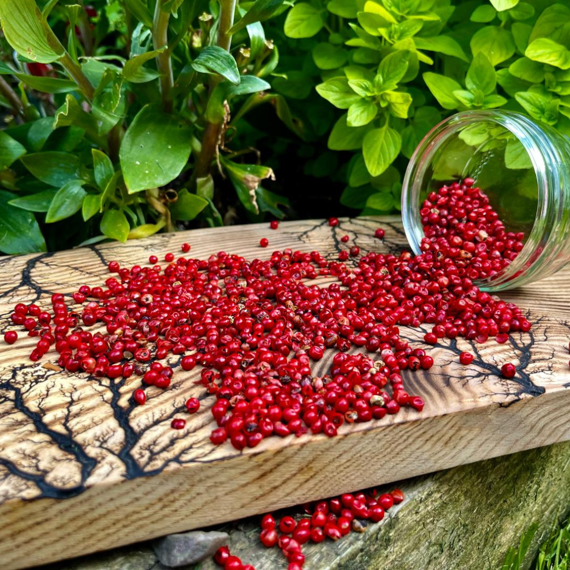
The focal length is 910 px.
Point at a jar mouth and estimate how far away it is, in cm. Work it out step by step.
Location: (533, 172)
Edges: (437, 124), (539, 256)
Apparent size = √((539 - 437)² + (256 - 124)²) = 167 px
Physical size ≈ 6.8 cm
Distance from the camera = focal length · physical size / apparent size = 910 · 6.8 / 167 = 37.1 cm
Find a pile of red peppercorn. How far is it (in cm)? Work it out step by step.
Location: (292, 322)
Edges: (8, 342), (515, 306)
Apparent size = √((515 - 8)² + (342 - 306)²) = 508 px
Physical size ≈ 19.2 cm
Distance from the camera = focal length · physical size / apparent size = 910 · 19.2 / 508 = 34.4 cm
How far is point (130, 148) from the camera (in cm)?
38.7
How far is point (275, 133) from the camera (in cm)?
52.1
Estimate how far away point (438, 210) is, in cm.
39.3
